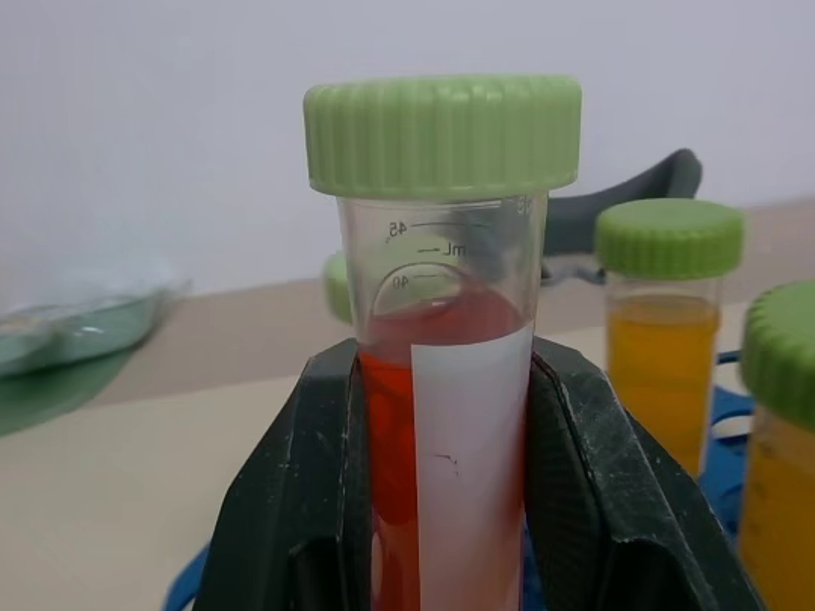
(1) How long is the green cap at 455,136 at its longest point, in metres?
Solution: 0.032 metres
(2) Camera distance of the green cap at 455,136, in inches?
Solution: 2.5 inches
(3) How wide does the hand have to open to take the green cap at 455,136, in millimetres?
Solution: 13 millimetres
